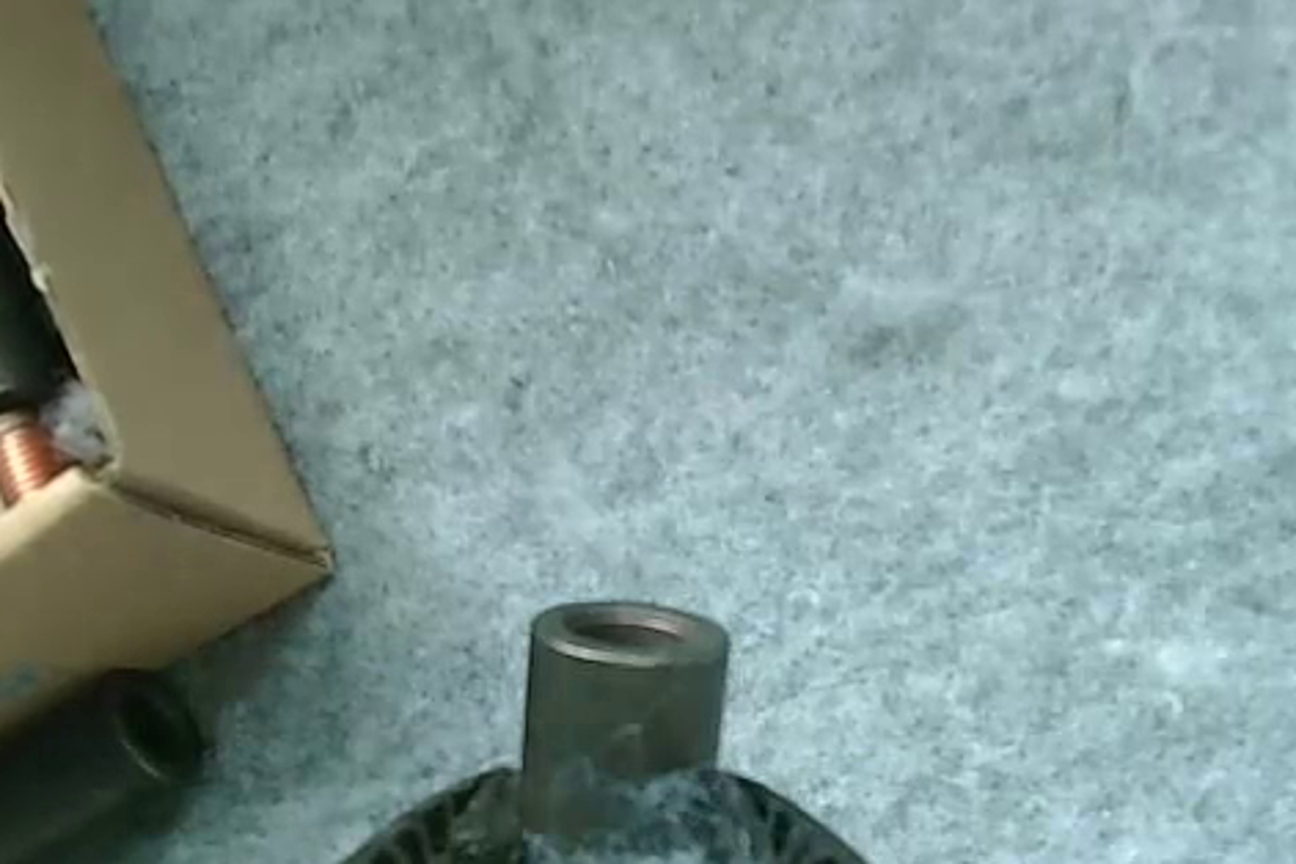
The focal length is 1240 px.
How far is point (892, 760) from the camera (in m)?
0.16
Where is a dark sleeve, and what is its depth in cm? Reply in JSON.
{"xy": [623, 708], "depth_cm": 10.7}
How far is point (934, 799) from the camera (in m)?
0.16
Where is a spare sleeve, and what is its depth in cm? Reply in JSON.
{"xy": [64, 771], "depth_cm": 16.9}
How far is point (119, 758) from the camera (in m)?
0.17
